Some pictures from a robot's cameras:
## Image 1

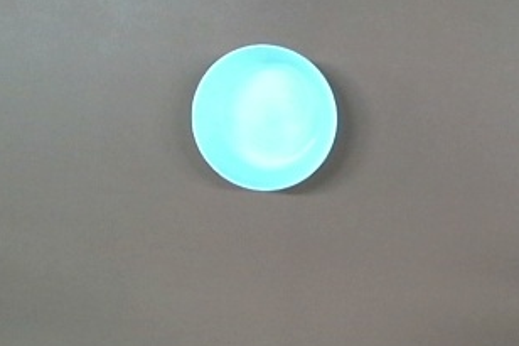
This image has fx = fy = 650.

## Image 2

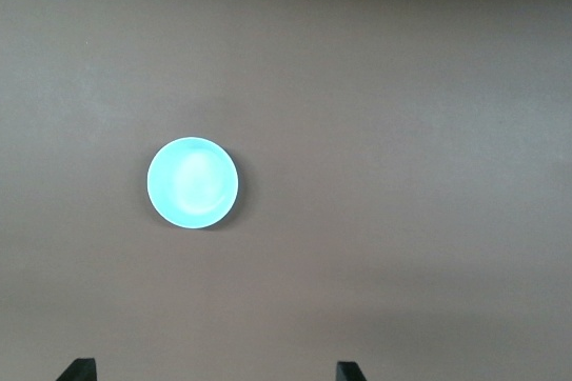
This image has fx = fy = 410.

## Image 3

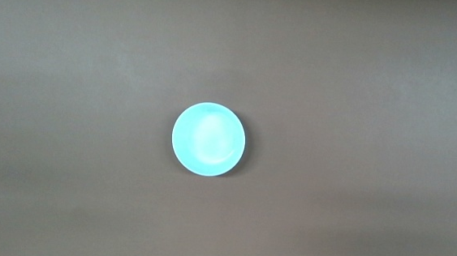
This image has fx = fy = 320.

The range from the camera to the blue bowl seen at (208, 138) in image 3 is 555 millimetres.
